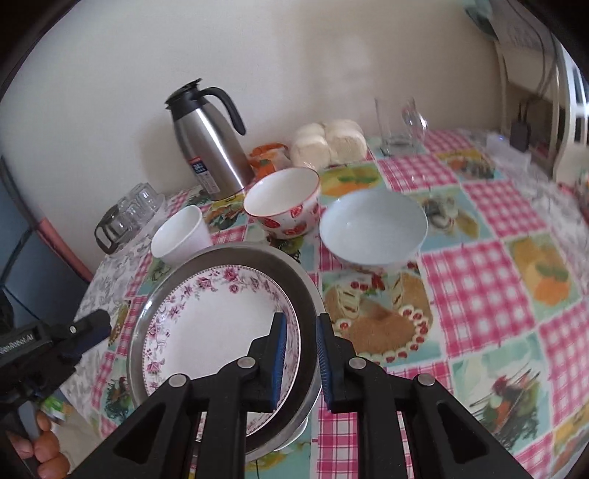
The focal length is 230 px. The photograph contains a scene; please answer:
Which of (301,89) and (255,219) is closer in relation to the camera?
(255,219)

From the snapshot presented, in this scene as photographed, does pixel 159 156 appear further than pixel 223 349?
Yes

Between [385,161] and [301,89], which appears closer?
[385,161]

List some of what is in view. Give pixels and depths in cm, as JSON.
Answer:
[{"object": "tabletop", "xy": [479, 265], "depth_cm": 20.1}, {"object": "steel jug", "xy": [210, 147], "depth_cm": 39.9}, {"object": "strawberry bowl", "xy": [282, 201], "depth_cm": 35.3}, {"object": "pale blue bowl", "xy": [372, 230], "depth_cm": 24.7}, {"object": "floral plate", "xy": [206, 324], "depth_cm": 19.4}, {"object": "steel basin", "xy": [295, 280], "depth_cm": 16.0}]

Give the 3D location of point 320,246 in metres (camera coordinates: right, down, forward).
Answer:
(0.029, -0.018, 0.296)

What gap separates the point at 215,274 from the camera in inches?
7.88

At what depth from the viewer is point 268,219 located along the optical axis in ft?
0.903

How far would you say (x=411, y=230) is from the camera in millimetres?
217

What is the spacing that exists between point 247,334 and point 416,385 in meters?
0.150

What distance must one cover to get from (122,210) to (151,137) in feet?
0.777

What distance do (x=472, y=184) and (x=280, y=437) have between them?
410mm

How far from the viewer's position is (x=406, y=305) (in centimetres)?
21.0

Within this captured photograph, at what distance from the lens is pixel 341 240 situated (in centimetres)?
24.6

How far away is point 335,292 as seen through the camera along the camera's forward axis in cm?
24.7

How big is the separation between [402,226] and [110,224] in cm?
74.6

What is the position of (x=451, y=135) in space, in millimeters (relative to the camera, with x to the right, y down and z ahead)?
(358, -292, 383)

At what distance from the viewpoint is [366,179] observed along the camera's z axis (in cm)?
35.4

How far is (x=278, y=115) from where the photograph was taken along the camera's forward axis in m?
0.485
